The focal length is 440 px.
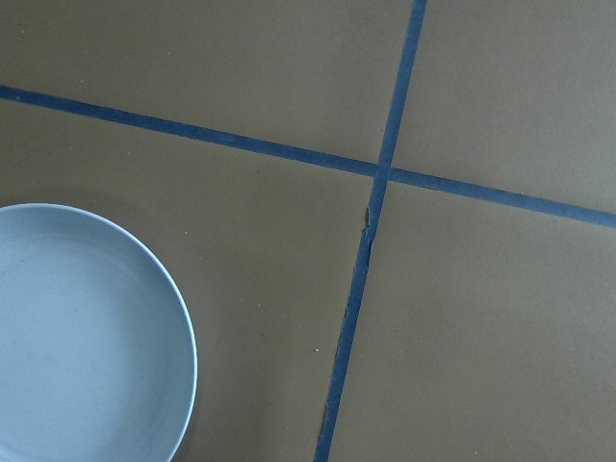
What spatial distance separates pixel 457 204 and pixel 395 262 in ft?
0.210

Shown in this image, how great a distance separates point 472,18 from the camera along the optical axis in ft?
1.116

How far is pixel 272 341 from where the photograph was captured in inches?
13.14

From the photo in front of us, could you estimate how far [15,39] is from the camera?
347 mm

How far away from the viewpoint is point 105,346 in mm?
331

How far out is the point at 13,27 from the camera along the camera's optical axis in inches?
13.68

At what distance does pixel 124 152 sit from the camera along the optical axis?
0.342 metres

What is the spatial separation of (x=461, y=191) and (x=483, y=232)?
3.5cm

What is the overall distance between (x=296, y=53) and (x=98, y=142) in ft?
0.549

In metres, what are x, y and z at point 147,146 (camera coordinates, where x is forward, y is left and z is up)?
(0.341, 0.124, 0.064)

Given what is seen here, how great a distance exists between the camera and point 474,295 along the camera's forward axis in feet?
1.089

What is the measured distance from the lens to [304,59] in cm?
34.2

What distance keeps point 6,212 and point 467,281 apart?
33.5 cm

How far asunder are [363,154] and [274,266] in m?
0.108

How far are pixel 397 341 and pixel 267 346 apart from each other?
97mm

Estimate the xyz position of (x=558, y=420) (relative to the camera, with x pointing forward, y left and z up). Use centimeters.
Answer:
(32.7, -18.4, -14.1)

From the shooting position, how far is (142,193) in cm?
34.0

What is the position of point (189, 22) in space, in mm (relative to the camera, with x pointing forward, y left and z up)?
(345, 93, 161)
